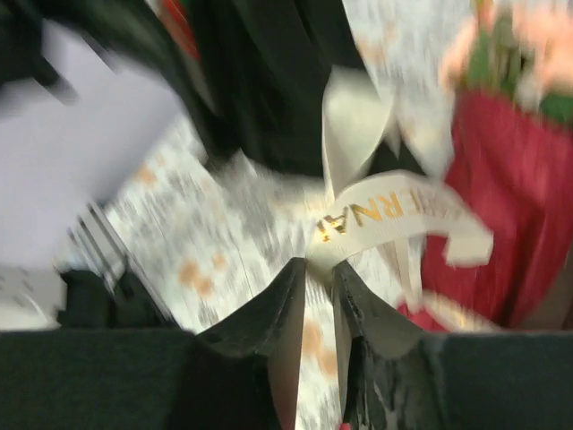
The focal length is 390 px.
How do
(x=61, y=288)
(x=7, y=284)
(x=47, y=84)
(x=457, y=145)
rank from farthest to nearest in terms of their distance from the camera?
(x=61, y=288) > (x=7, y=284) > (x=457, y=145) > (x=47, y=84)

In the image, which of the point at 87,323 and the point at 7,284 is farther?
the point at 87,323

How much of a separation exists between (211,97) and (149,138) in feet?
2.18

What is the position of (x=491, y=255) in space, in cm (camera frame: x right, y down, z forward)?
(17.2, 3.4, 30.8)

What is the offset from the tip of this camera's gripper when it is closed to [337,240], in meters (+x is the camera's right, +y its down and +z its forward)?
(0.006, -0.011, -0.014)

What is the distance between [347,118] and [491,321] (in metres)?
0.25

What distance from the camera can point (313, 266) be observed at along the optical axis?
0.454 feet

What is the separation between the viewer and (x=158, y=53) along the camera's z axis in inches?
6.18

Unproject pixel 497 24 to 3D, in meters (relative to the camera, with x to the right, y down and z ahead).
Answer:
(0.223, -0.202, 0.391)

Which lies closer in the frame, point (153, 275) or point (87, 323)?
point (87, 323)

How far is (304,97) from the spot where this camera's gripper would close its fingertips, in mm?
64

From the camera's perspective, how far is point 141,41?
6.53 inches

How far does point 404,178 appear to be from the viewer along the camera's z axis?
15.9cm

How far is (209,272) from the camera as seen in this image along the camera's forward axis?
1.800ft

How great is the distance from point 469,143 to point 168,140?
1.761ft

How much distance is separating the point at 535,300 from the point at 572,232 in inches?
2.45

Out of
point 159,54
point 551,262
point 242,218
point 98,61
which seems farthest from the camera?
point 98,61

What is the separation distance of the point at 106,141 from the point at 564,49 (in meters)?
0.69

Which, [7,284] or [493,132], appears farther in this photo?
[7,284]

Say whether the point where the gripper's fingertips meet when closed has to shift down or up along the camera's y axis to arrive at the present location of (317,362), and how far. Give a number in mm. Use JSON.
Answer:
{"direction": "down", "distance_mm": 141}

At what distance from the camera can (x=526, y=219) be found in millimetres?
307

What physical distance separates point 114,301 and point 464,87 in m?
0.50

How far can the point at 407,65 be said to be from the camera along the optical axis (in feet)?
1.67

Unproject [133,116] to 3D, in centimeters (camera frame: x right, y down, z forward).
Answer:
(-27.4, -17.7, 72.7)

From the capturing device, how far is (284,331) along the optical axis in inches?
3.14

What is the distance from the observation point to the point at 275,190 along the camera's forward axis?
1.781 ft

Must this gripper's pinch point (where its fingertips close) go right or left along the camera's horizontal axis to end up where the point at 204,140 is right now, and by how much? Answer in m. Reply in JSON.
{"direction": "left", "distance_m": 0.048}
